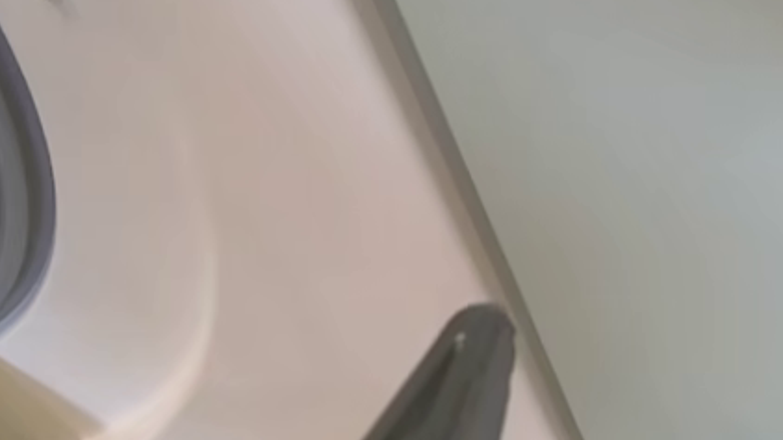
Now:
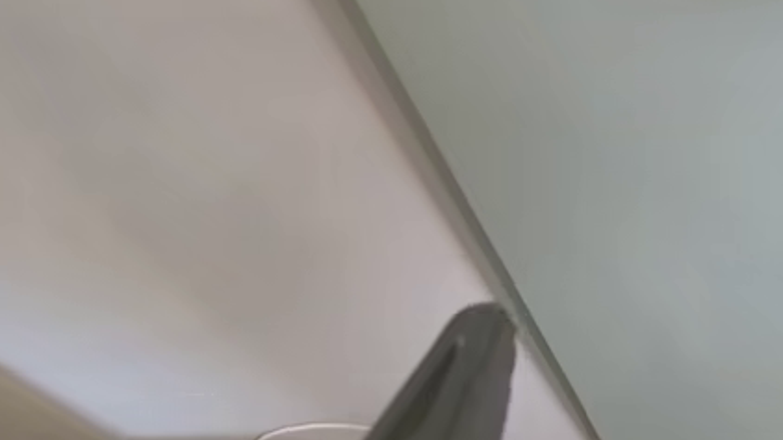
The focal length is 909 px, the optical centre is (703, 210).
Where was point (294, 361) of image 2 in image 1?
out of view
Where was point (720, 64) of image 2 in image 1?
[768, 306]
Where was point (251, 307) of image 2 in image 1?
out of view
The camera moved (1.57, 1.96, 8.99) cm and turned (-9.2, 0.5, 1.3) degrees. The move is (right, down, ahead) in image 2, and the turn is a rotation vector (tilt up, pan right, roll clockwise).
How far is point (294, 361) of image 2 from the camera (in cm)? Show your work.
Match in image 1: out of view, so can't triangulate
Estimated depth ≈ 35.0 cm
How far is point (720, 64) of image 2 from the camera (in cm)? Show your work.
Match in image 1: (768, 306)
Lens distortion: small
Corrected for the turn = (768, 306) rotated by (9.2, -0.5, -1.3) degrees = (760, 158)
Shift in y = 158 − 64 = 94 px
Pixels from centre = 158 − 210 = -52 px
Depth = (focal length × move down − pixels from centre × move ahead) / shift = (909 × 1.96 − (-52) × 8.99) / 94 = (1781.64 − (-467.48)) / 94 = 2249.12 / 94 = 23.9 cm
